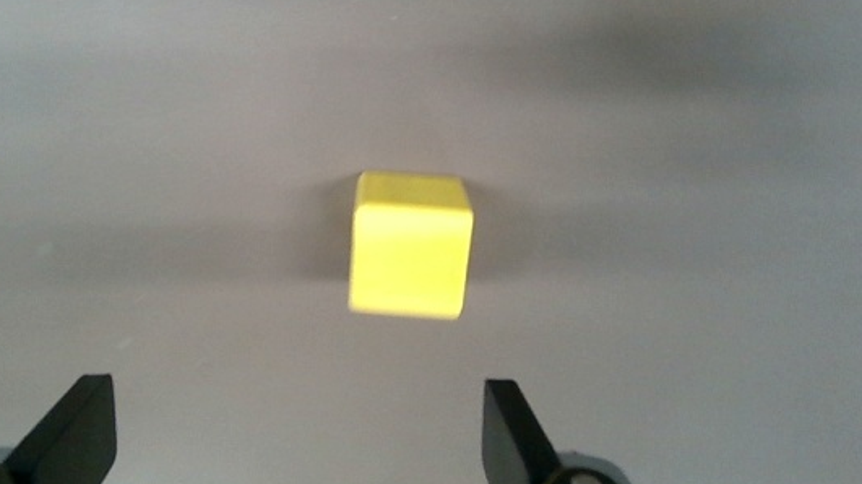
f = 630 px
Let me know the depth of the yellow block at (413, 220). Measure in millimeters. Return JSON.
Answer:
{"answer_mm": 266}
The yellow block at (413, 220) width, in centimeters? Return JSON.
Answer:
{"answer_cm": 4.9}
